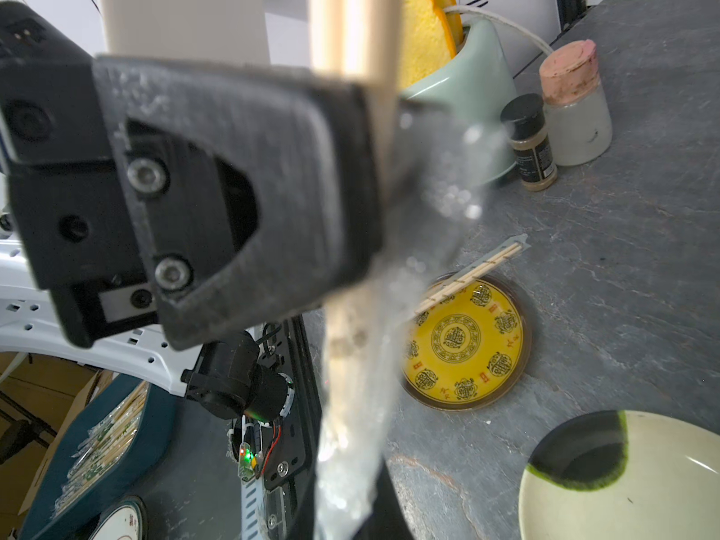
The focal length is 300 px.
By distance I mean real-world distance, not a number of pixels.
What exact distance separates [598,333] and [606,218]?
0.402ft

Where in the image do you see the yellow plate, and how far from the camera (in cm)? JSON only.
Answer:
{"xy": [466, 356], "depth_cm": 32.4}

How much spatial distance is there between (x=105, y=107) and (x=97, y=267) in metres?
0.046

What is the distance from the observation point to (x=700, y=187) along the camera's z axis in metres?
0.292

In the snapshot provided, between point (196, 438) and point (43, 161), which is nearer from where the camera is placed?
point (43, 161)

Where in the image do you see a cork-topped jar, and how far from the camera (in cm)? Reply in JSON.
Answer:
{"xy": [574, 106], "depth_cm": 33.2}

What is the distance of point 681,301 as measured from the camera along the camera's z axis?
10.07 inches

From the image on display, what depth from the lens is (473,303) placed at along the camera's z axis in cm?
35.2

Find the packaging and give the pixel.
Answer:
(358, 397)

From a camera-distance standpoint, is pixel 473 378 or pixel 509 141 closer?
pixel 473 378

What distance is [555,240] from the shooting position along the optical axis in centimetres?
34.2

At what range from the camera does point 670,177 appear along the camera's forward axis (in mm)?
311

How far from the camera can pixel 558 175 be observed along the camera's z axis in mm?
384

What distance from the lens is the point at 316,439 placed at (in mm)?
376

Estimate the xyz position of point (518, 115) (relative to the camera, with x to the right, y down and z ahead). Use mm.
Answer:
(167, -153, 327)

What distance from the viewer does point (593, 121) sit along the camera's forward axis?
34.1 centimetres

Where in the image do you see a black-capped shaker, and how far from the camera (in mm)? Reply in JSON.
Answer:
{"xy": [531, 140], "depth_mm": 339}

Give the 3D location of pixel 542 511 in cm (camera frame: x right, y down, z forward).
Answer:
(13.2, 16.4, 22.6)

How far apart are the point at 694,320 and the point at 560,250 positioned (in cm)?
11.3

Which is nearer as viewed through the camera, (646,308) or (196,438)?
(646,308)

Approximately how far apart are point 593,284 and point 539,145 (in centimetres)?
15.2
